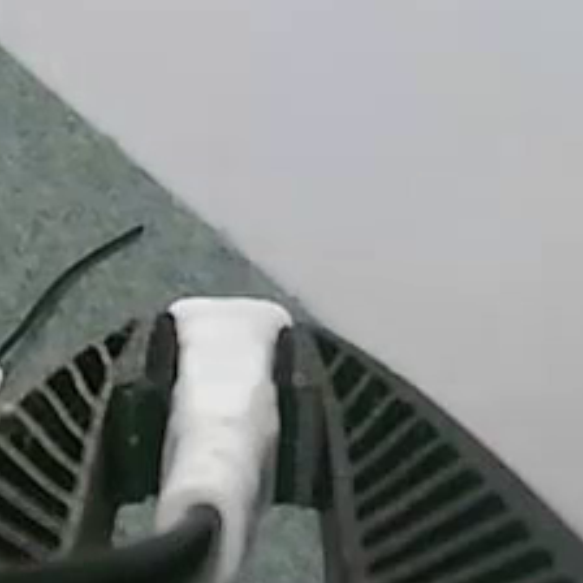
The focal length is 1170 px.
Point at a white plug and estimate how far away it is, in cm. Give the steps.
Pixel: (222, 409)
Edges: (165, 438), (276, 445)
Span in the image = sqrt((276 - 165)^2 + (445 - 438)^2) = 111 px
Real span: about 1.1 cm
Distance from the camera = focal length * real span / span in the image = 1170 * 1.1 / 111 = 11.6 cm
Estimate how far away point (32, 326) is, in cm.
48.6
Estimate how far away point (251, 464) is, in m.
0.114
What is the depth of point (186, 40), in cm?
56.0
